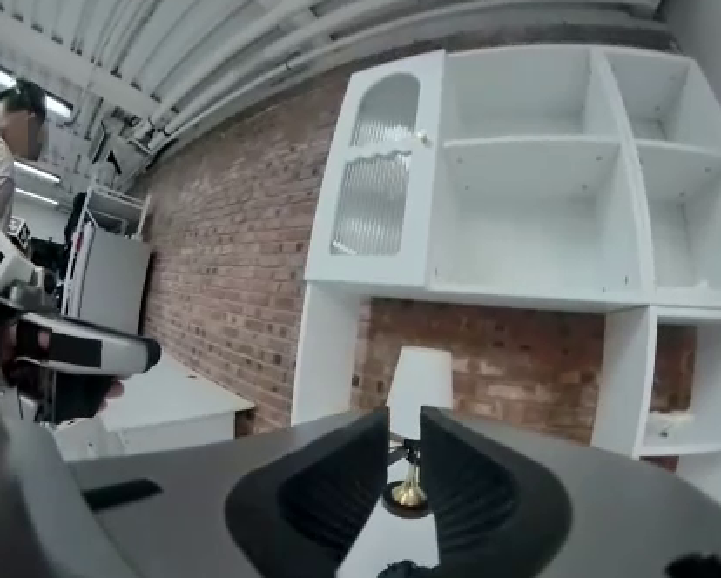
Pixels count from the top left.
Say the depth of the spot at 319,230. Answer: From the viewpoint of this photo, the spot at 319,230 is 25.1 inches away.
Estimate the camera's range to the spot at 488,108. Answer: The z-distance from the camera to the spot at 488,108 is 26.6 inches.
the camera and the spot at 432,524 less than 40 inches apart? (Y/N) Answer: Y
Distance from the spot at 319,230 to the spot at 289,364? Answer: As the crow flies, the spot at 289,364 to the spot at 319,230 is 25.3 inches.
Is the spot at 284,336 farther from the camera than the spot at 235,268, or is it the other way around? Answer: Of the spot at 284,336 and the spot at 235,268, the one with the larger depth is the spot at 235,268.
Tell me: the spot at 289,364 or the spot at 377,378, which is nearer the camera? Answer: Of the two, the spot at 289,364 and the spot at 377,378, the one nearest the camera is the spot at 377,378.
